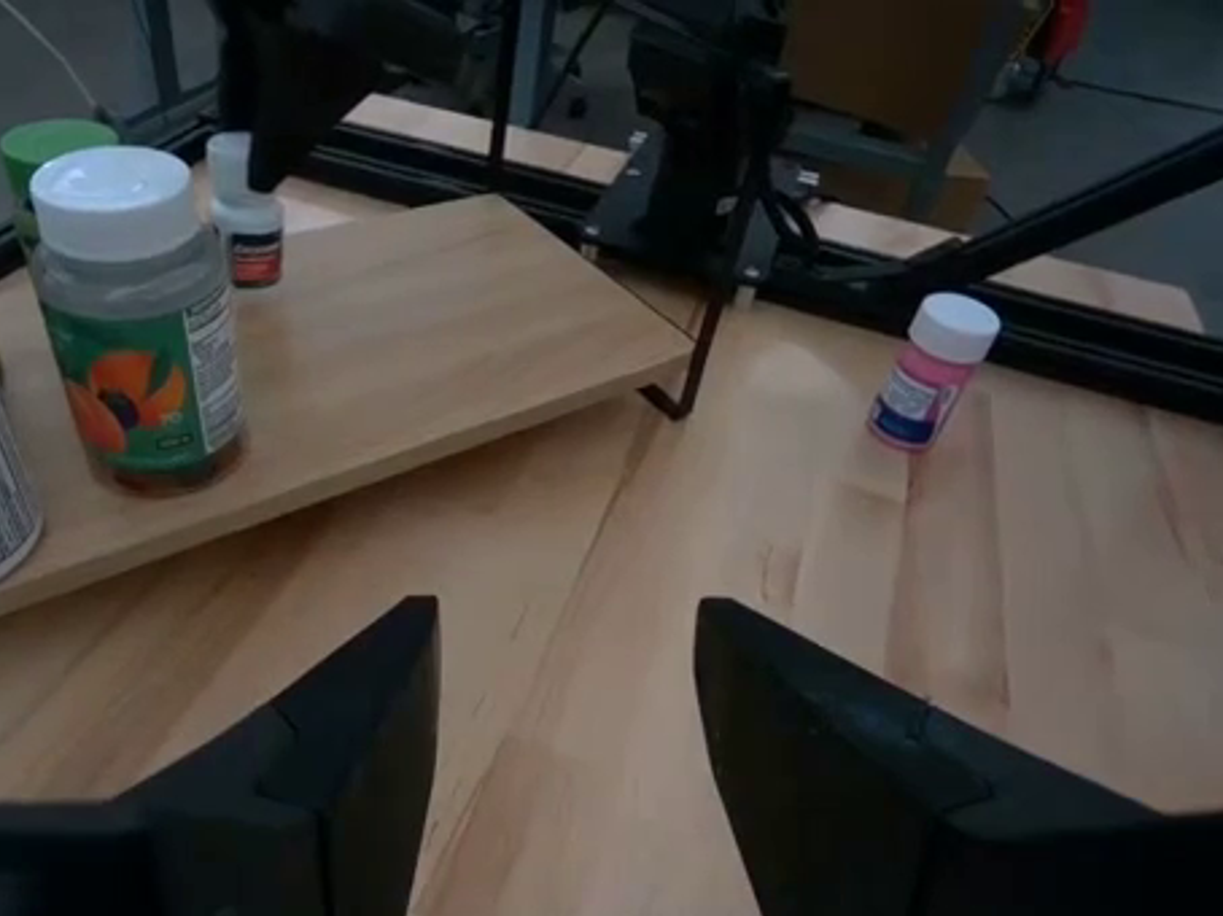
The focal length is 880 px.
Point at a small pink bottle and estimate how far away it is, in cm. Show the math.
Pixel: (954, 332)
Opposite edges: (896, 444), (969, 300)
Apparent span = √((969 - 896)² + (444 - 300)²) = 161 px
Real span ≈ 8.1 cm
Distance = focal length × real span / apparent span = 880 × 8.1 / 161 = 44.3 cm
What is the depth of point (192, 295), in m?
0.289
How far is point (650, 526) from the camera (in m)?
0.413
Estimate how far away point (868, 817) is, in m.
0.068
